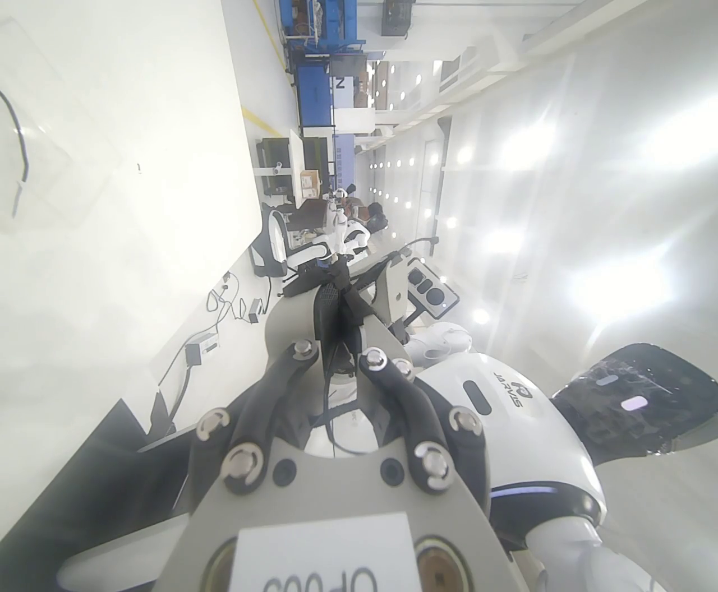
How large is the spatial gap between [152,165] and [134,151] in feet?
0.101

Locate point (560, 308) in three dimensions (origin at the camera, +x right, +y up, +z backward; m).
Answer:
(2.781, -0.179, -3.234)

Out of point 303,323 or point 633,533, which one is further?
point 633,533

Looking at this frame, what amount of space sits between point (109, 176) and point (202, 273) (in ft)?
0.659

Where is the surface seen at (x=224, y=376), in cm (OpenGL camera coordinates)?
(-94.1, -63.7, -193.7)

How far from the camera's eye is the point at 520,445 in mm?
385

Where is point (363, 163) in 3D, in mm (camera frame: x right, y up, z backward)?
(476, 3396, -6516)

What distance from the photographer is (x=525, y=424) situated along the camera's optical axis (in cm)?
40.4

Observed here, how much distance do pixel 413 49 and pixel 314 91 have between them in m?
1.900

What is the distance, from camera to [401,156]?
21.024 feet

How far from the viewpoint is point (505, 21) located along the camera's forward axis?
4031 mm

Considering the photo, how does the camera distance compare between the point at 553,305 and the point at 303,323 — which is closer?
the point at 303,323

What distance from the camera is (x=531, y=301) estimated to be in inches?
142.63

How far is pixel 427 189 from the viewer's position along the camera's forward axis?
5960 mm

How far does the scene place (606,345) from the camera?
9.098ft

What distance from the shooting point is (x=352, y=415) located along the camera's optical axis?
18.37 inches

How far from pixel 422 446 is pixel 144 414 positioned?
35.69 inches

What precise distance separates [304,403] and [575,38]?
18.884ft

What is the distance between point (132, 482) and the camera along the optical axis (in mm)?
569

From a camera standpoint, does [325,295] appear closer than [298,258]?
Yes

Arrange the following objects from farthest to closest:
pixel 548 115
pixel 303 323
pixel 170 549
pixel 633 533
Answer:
pixel 548 115
pixel 633 533
pixel 170 549
pixel 303 323

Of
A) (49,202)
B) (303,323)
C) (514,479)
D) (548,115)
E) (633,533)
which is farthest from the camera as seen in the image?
(548,115)

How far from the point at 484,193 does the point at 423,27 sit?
9.746 ft
